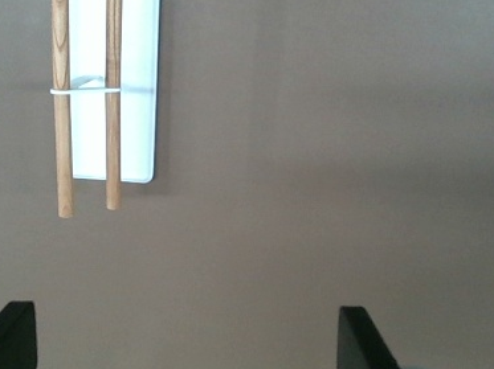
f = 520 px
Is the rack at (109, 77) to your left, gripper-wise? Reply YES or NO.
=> YES.
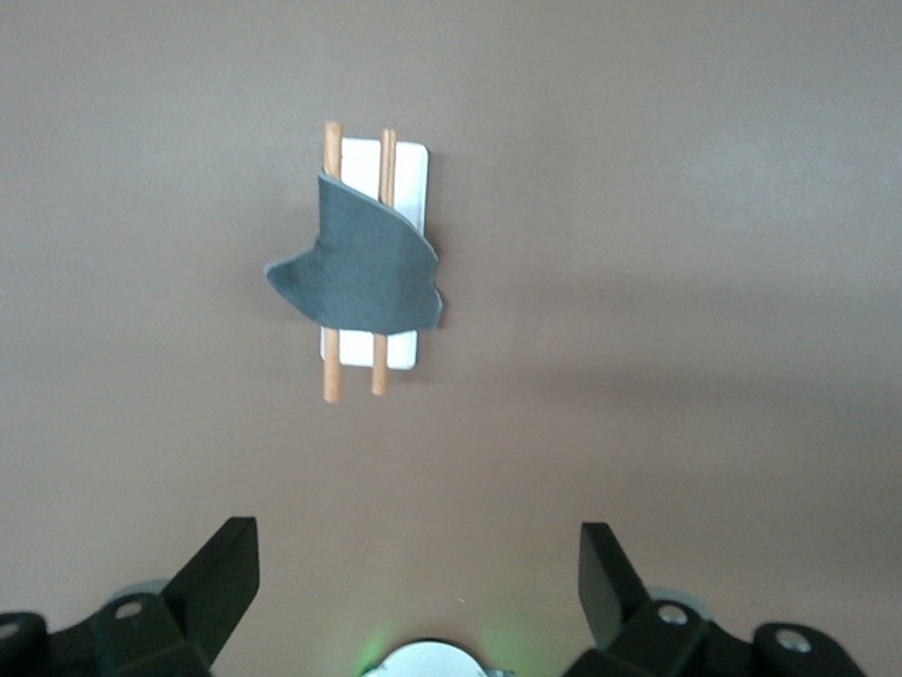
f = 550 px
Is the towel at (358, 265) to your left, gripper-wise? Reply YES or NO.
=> YES.
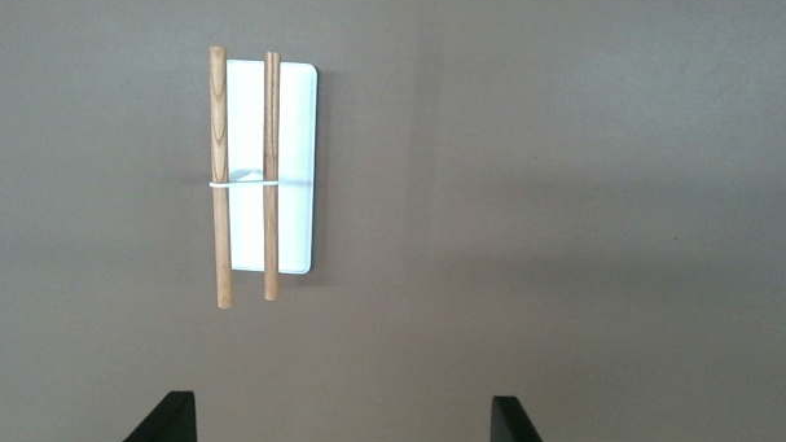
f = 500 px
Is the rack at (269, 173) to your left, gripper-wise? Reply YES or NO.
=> YES.
